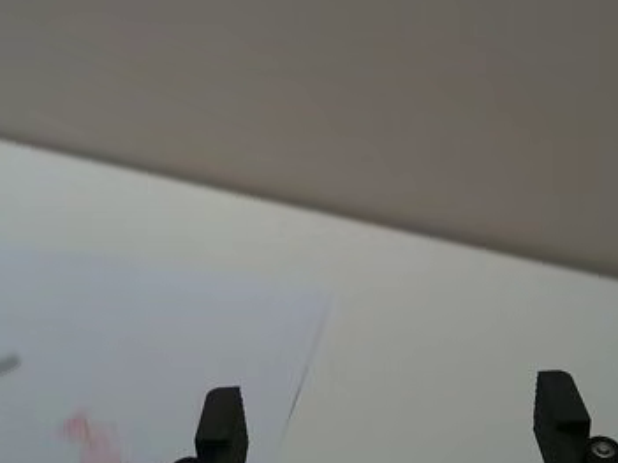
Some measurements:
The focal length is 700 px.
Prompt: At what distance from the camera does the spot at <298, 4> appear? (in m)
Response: 0.377 m

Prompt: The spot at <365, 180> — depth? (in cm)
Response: 43.0 cm

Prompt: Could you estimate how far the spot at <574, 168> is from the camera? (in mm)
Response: 368 mm

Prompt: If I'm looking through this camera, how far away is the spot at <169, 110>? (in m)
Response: 0.458 m

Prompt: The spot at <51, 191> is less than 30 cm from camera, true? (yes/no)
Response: no

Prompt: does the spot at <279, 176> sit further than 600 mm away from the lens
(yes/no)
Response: no

